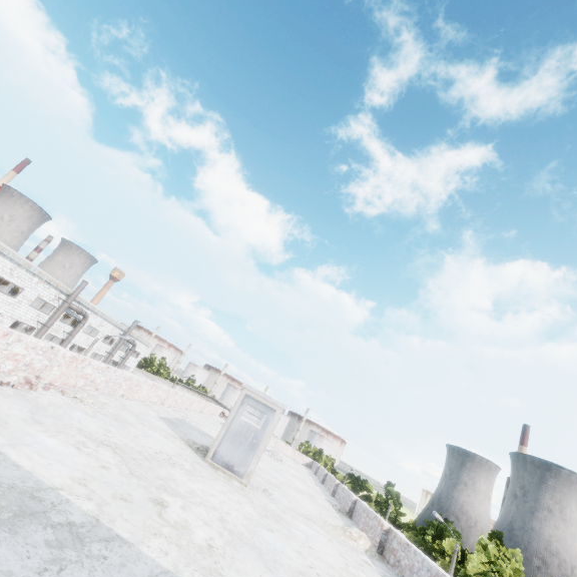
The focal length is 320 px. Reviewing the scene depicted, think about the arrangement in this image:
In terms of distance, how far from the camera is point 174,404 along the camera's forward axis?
57.8ft

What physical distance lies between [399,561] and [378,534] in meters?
1.56

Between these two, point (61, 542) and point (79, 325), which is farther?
point (79, 325)

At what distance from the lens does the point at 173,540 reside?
3.99 metres

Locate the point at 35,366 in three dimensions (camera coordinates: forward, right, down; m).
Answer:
(7.28, -5.76, 1.77)

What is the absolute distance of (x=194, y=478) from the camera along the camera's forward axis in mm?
6994

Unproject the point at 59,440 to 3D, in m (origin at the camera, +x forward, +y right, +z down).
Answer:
(4.95, -3.51, 2.33)

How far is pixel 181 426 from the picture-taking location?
42.1ft

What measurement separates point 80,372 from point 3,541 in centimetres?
728

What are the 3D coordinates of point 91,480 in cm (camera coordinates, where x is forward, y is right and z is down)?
(429, -261, 254)

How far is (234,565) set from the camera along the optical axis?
14.0 feet

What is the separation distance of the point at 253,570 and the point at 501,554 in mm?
38733

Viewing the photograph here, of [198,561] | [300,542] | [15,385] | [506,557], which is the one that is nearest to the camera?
[198,561]

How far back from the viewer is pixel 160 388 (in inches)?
580

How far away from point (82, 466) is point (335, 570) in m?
5.08

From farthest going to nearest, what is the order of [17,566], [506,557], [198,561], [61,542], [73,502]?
[506,557] > [198,561] > [73,502] > [61,542] > [17,566]

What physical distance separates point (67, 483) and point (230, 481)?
18.1 ft

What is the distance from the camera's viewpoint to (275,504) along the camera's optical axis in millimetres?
8885

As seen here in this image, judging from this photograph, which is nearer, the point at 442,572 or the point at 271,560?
the point at 271,560

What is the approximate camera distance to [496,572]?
2907 centimetres

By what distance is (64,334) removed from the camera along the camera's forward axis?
3506cm

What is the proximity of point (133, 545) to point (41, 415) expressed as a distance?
11.1ft

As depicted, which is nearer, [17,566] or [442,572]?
[17,566]
